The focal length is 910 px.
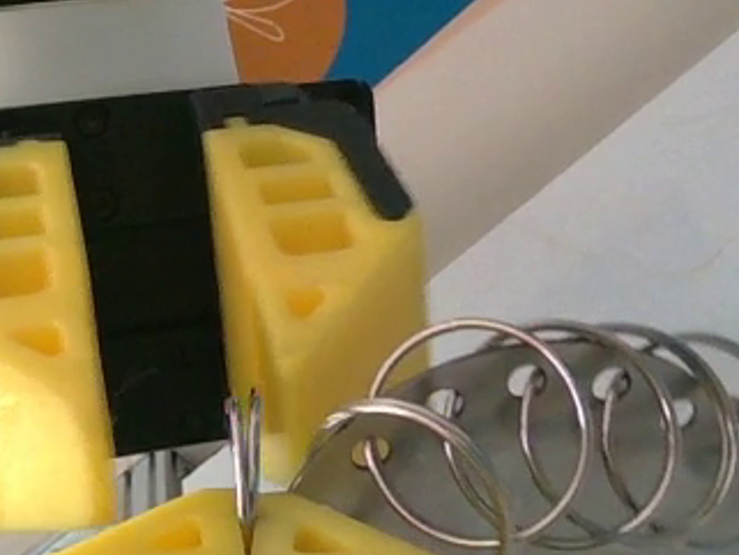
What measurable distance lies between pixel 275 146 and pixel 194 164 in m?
0.03

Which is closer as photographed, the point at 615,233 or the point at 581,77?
the point at 615,233

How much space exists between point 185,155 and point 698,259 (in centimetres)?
45.9

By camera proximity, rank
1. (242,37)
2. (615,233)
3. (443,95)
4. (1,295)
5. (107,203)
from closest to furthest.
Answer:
1. (1,295)
2. (107,203)
3. (615,233)
4. (242,37)
5. (443,95)

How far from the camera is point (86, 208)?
6.30 inches

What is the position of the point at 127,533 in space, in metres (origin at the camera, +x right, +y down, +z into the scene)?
(-0.021, 0.023, 0.079)

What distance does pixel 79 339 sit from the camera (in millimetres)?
100

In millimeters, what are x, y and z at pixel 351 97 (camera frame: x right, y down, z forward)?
(-4, -37, 186)

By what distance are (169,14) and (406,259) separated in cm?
7.4

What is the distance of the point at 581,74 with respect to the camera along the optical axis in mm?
758

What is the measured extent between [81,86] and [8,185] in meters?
0.04

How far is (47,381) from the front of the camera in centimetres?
9.4

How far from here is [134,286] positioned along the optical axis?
16.8 centimetres

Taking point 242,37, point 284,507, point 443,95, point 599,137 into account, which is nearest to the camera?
point 284,507

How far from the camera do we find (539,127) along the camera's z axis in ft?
2.52

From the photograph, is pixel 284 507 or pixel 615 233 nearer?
pixel 284 507

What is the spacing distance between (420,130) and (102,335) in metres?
0.60

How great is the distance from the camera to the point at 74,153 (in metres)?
0.16

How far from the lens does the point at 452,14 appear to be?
71.1 cm

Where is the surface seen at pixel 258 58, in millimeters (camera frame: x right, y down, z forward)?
(-86, -169, 687)

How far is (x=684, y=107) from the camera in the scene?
26.67 inches

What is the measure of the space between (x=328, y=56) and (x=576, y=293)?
10.27 inches

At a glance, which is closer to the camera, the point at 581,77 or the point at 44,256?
the point at 44,256
